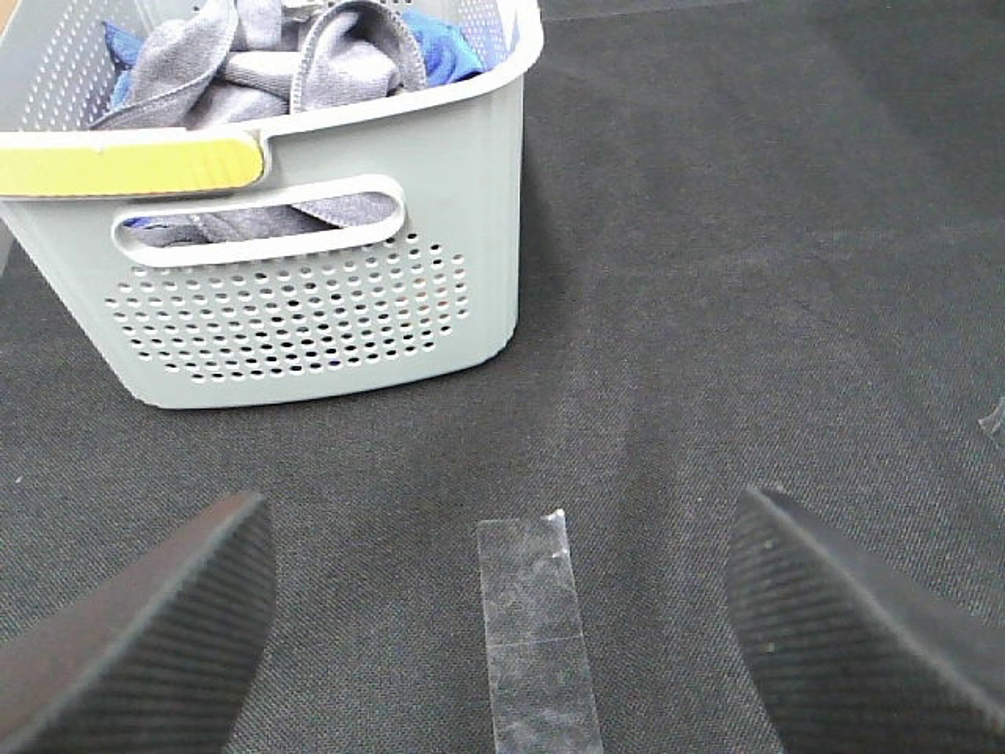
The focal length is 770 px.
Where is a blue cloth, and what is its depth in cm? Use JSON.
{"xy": [451, 62], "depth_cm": 53.7}
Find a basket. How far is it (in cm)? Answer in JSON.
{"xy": [396, 299], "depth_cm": 38.5}
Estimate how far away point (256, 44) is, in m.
0.48
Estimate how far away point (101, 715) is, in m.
0.07
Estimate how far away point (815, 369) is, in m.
0.45
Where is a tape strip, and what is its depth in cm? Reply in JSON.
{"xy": [536, 643], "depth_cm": 35.1}
